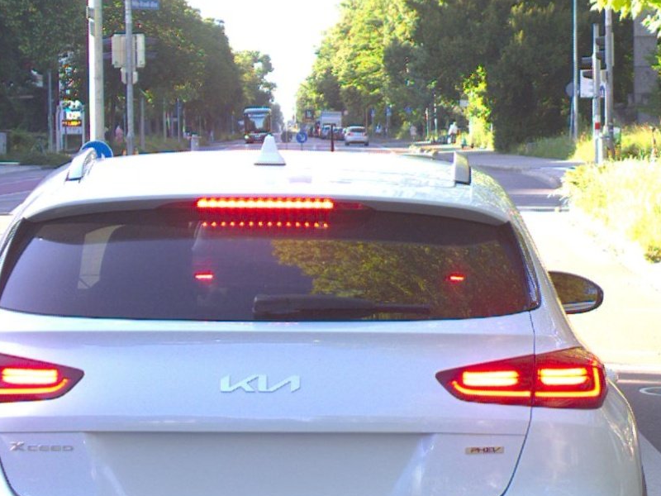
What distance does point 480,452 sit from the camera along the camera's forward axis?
6160mm

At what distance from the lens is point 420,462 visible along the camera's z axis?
6.17m

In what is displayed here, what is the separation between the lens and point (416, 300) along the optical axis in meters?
6.31

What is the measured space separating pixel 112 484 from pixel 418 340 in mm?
737

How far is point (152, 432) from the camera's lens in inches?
242

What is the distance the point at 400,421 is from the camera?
6.15 metres

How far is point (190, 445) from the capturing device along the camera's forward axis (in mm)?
6112

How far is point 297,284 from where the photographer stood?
20.4ft

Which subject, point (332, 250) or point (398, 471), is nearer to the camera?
point (398, 471)

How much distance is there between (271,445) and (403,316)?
1.34ft

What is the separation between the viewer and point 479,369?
20.4 feet

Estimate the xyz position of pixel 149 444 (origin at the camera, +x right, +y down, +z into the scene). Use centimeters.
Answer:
(-39, 42, 611)

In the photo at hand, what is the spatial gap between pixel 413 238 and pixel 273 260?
342 mm

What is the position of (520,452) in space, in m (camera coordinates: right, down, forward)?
(0.42, 0.44, 6.19)

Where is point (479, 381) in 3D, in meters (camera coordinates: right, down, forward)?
(0.33, 0.29, 6.23)

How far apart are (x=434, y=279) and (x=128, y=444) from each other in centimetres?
86

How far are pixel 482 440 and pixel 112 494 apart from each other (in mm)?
810

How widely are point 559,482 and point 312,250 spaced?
30.3 inches

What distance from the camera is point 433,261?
258 inches
